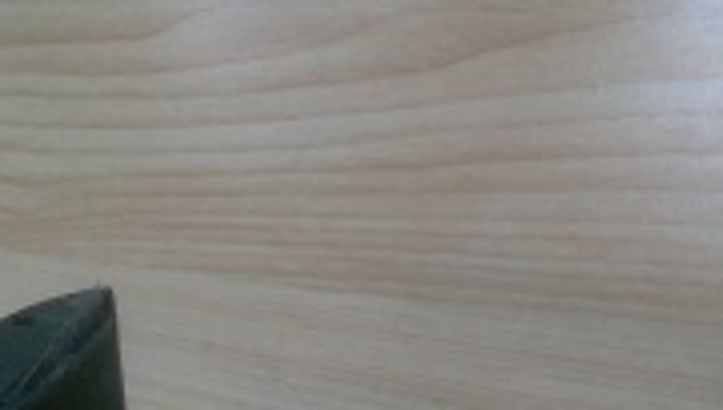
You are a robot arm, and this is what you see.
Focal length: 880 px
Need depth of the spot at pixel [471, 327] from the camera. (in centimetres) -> Close to 14.5 centimetres.
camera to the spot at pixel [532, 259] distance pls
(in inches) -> Approximately 6.0 inches.
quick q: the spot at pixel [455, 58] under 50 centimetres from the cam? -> Yes.
